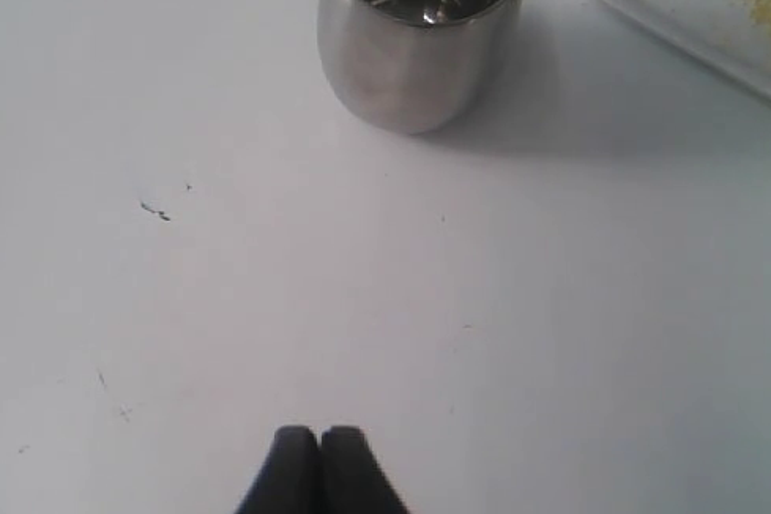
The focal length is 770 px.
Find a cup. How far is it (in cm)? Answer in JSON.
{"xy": [420, 8], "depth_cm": 32.5}
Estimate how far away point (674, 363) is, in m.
0.294
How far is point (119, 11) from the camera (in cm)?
35.4
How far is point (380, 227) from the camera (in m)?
0.314
